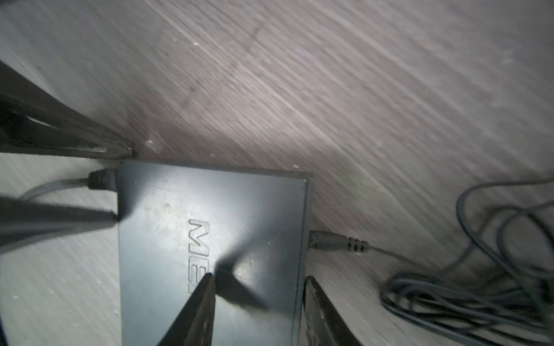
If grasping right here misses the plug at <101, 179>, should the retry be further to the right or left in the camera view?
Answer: left
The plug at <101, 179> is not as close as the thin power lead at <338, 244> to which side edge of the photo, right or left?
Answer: right
